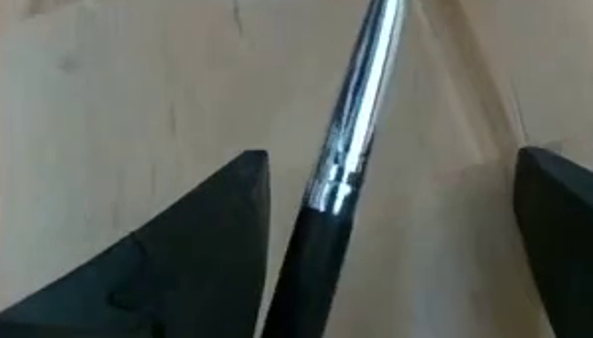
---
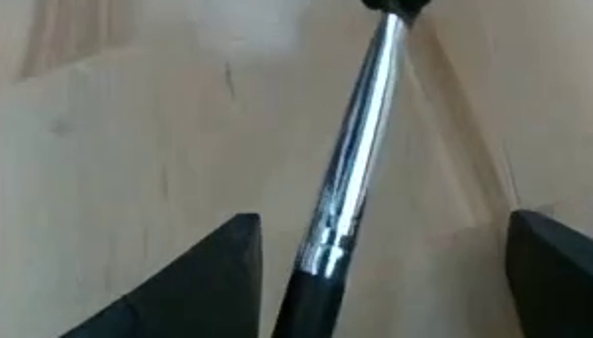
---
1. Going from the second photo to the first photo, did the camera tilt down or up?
down
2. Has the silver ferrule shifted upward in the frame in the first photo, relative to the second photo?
yes
